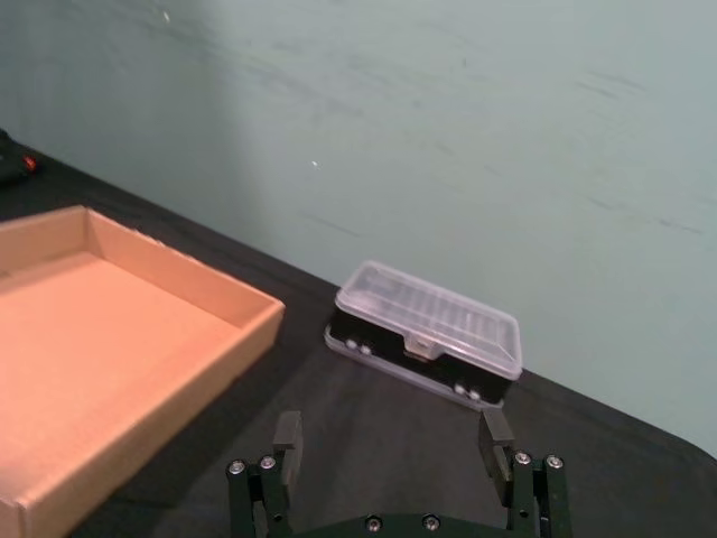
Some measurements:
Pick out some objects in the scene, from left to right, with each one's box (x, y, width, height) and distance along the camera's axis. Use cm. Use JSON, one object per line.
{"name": "brown cardboard box", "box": [0, 207, 283, 331], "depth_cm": 30.8}
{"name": "clear plastic box", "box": [336, 261, 186, 119], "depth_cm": 36.7}

